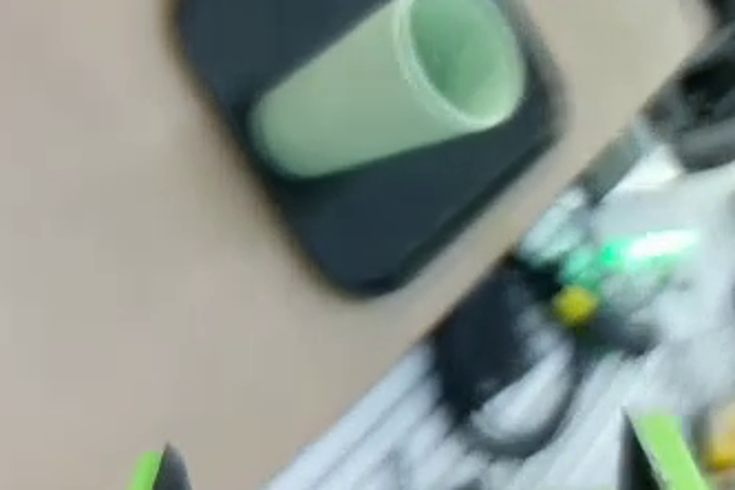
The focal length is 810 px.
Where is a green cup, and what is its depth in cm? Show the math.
Pixel: (376, 93)
Edge pixels: (345, 34), (429, 145)
Apparent size = √((429 - 345)² + (145 - 34)²) = 139 px
True size ≈ 7.5 cm
Distance from the camera = focal length · true size / apparent size = 810 · 7.5 / 139 = 43.7 cm
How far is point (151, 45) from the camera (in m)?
0.493
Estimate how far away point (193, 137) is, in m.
0.494
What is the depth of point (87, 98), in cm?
45.5
